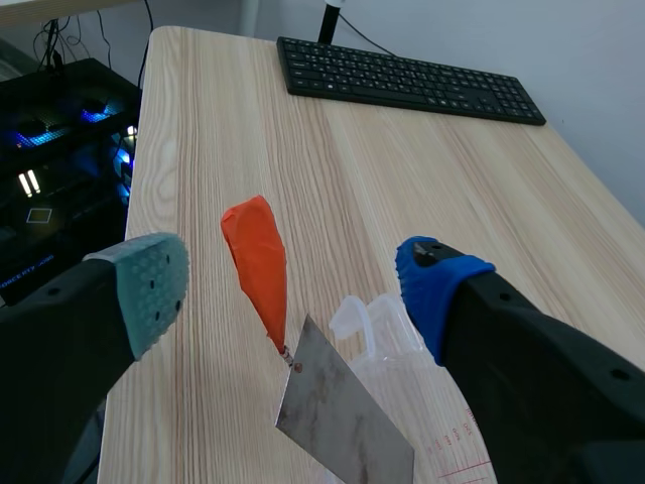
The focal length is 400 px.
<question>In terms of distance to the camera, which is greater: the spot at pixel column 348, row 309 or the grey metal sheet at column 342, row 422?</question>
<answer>The spot at pixel column 348, row 309, I'd say.</answer>
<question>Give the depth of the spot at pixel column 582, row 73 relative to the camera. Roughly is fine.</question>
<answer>Depth: 620 mm.</answer>
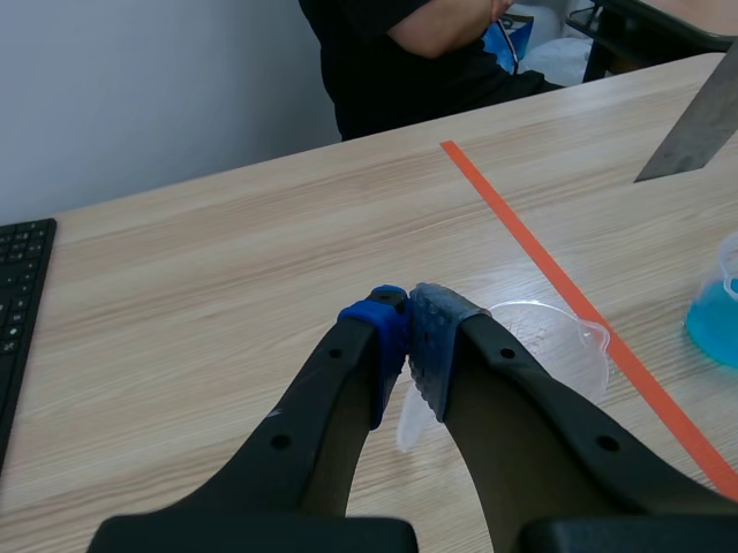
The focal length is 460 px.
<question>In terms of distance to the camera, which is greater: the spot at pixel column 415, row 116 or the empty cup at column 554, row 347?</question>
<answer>The spot at pixel column 415, row 116, I'd say.</answer>
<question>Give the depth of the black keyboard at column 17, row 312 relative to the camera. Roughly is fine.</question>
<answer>Depth: 465 mm.</answer>
